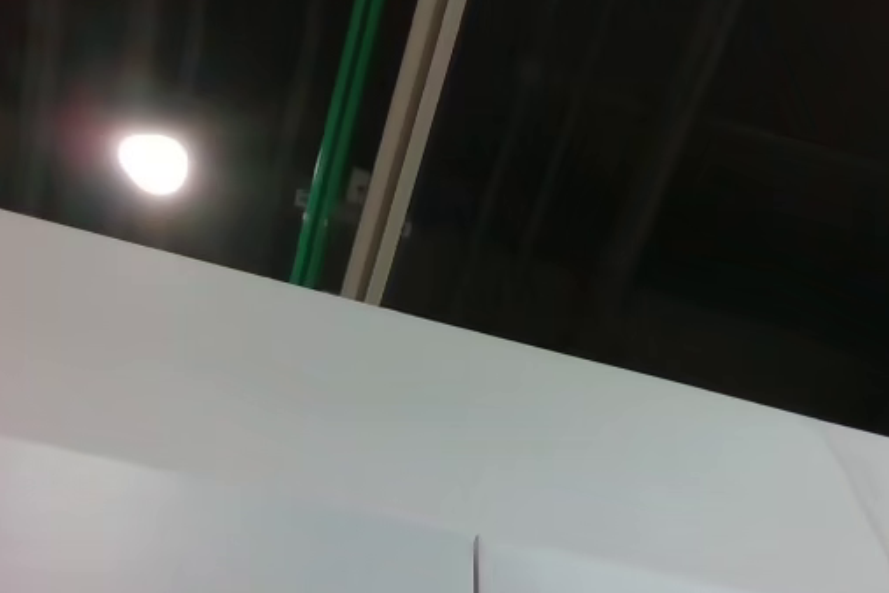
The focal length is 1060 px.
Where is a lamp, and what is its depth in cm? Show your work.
Position in the image: (155, 162)
Edge pixels: (116, 164), (192, 164)
Size in the image = 192 - 116 = 76 px
Real size ~ 15.7 cm
Depth = focal length * real size / size in the image = 1060 * 15.7 / 76 = 219.0 cm
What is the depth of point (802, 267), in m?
2.575
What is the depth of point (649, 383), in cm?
121.6
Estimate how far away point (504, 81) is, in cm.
226.8
